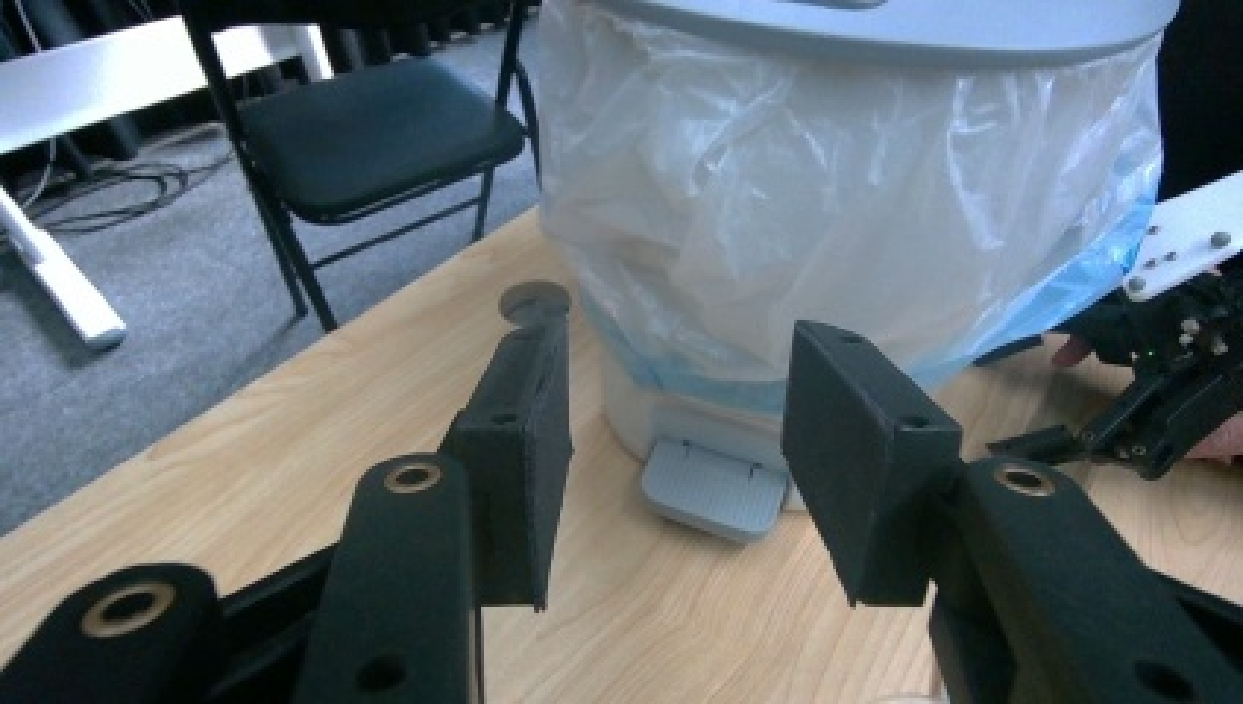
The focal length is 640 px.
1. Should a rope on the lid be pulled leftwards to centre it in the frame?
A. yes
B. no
A
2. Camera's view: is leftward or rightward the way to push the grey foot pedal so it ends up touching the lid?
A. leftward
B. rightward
B
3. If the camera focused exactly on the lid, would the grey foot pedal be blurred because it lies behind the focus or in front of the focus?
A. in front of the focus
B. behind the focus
B
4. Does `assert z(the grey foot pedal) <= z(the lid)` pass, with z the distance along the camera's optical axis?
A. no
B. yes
A
